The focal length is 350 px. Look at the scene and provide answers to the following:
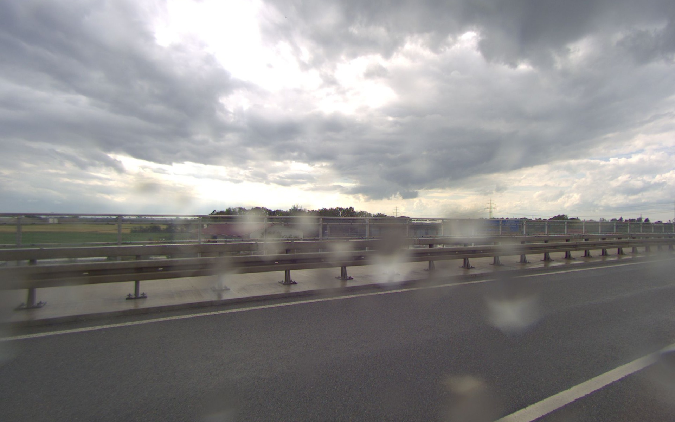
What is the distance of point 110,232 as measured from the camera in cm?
819

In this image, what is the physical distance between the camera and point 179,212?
895 centimetres

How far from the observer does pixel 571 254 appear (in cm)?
1253

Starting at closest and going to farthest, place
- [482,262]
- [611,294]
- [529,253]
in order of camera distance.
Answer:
[611,294] < [482,262] < [529,253]

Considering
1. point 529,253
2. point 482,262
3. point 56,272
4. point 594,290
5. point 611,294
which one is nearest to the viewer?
point 56,272

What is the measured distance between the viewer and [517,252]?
11124mm

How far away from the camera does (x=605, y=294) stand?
6580mm

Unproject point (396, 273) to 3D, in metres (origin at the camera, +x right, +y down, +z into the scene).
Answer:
(1.29, 1.34, 8.00)

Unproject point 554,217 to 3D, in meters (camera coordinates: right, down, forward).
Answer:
(11.19, 0.21, 18.03)

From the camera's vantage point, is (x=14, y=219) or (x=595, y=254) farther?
(x=595, y=254)

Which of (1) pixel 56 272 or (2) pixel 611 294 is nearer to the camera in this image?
(1) pixel 56 272

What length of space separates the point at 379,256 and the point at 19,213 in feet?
25.7

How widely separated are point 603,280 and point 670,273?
289 cm

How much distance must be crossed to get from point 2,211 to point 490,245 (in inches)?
461

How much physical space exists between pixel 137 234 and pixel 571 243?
13602 millimetres

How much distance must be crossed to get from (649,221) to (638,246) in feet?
35.0

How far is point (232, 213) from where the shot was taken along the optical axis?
959 centimetres

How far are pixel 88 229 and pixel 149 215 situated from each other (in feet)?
4.24

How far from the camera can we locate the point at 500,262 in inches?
397

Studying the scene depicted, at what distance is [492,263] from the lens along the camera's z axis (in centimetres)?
988

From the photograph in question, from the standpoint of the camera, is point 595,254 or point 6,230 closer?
point 6,230

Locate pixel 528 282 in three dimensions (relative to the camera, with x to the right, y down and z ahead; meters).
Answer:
(4.22, 1.48, 7.73)

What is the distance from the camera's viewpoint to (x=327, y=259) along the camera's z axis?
7.19 metres
